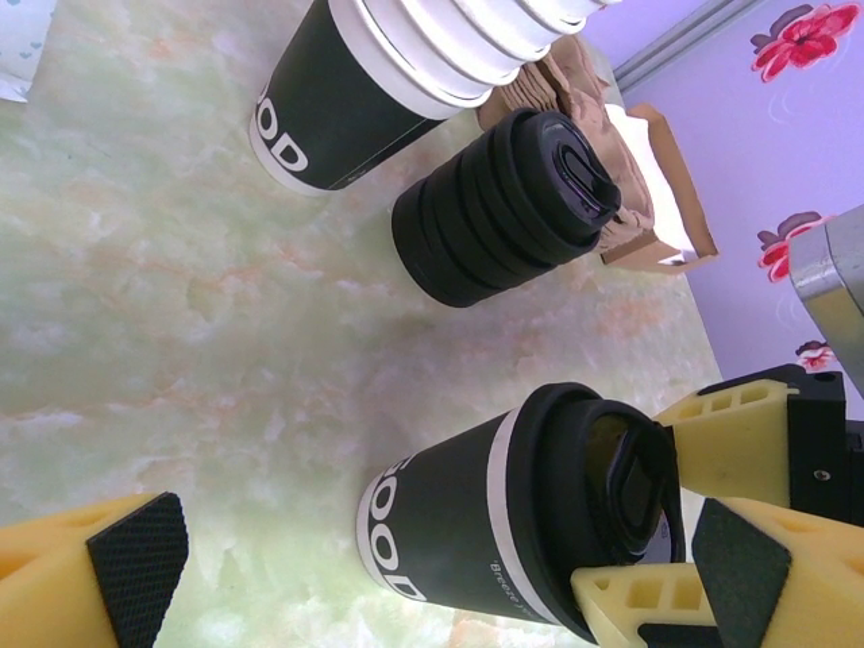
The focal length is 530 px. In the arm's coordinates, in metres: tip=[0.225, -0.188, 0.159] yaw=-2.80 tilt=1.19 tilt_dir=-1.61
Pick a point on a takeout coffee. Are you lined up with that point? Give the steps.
Takeout coffee: at (500, 528)
Spot straight below the gripper: (159, 554)
Offset right in the image ≈ 0.074 m
Offset up in the image ≈ 0.008 m
Image right, in the arm's axes = (cos(yaw), sin(yaw)) = (cos(-2.80), sin(-2.80)) = (-0.942, -0.335)
Image up, in the arm's axes = (-sin(yaw), cos(yaw)) = (0.335, -0.942)
Move = offset right × image right + offset up × image up = 0.074 × (-0.942, -0.335) + 0.008 × (0.335, -0.942) = (-0.067, -0.032) m
New position = tip + move = (0.225, -0.188) + (-0.067, -0.032) = (0.158, -0.220) m
Distance to move = √((-0.067)² + (-0.032)²) = 0.074 m
Lined up (within 0.02 m)? 0.074 ≥ 0.02, so no
